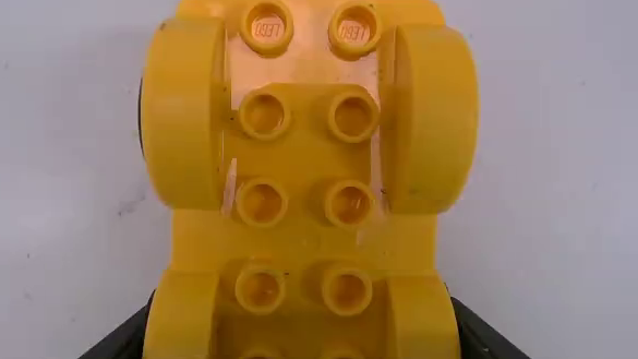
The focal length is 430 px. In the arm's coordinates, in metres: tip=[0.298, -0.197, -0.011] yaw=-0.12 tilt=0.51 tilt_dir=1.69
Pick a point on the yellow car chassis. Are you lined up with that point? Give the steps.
Yellow car chassis: at (305, 252)
Spot straight below the gripper: (300, 323)
Offset right in the image ~ 0.004 m
Offset up in the image ~ 0.019 m
Image right, in the arm's axes = (cos(yaw), sin(yaw)) = (cos(-0.12), sin(-0.12)) = (0.993, -0.120)
Image up, in the arm's axes = (-sin(yaw), cos(yaw)) = (0.120, 0.993)
Move = offset right * image right + offset up * image up = 0.004 * (0.993, -0.120) + 0.019 * (0.120, 0.993) = (0.006, 0.018) m
New position = tip + move = (0.298, -0.197) + (0.006, 0.018) = (0.304, -0.179) m
Length of the move = sqrt(0.006**2 + 0.018**2) = 0.019 m
Lined up (within 0.02 m)? 0.019 < 0.02, so yes
